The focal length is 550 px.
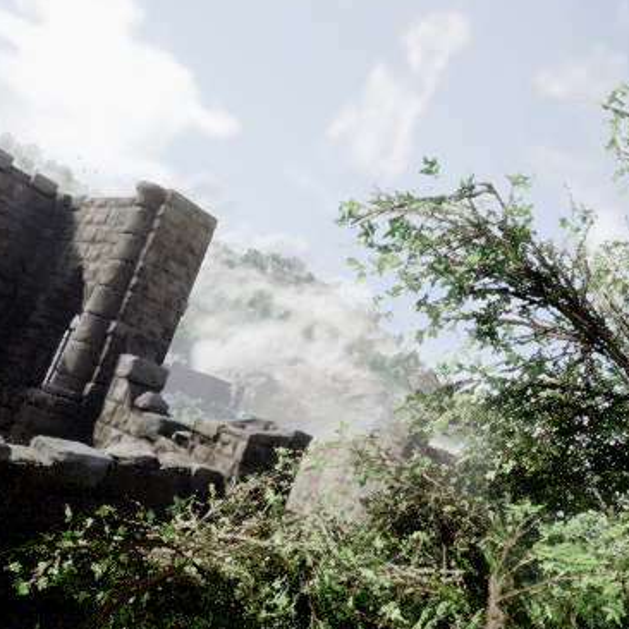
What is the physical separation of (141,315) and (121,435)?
8.76 feet

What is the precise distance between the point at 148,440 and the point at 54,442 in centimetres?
318

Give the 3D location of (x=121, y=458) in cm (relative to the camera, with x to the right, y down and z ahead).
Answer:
(-252, 194, 759)

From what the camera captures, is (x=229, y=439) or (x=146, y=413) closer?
(x=229, y=439)

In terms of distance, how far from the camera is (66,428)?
37.8ft

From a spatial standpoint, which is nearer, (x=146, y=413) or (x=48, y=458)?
(x=48, y=458)

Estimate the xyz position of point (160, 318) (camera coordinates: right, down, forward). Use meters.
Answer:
(-3.25, 0.16, 12.58)

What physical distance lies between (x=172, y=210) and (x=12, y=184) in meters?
5.19

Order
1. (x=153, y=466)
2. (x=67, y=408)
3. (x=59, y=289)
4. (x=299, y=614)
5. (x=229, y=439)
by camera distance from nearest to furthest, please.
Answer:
(x=299, y=614)
(x=153, y=466)
(x=229, y=439)
(x=67, y=408)
(x=59, y=289)

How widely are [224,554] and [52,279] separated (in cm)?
1283

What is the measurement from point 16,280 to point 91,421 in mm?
5714

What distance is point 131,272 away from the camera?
12303 mm

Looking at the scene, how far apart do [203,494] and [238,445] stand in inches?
33.4

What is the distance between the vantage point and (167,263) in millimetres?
12583

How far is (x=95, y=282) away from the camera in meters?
13.6

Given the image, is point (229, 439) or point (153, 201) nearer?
point (229, 439)

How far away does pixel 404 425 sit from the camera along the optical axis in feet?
70.4

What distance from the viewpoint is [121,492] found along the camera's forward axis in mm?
7393

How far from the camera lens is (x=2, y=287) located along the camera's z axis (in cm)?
1519

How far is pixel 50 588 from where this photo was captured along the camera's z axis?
6.91m

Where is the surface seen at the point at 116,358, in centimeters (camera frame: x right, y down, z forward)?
(-397, 96, 1190)

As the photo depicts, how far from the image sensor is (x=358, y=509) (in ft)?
72.2

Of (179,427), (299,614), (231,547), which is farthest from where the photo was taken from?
(179,427)
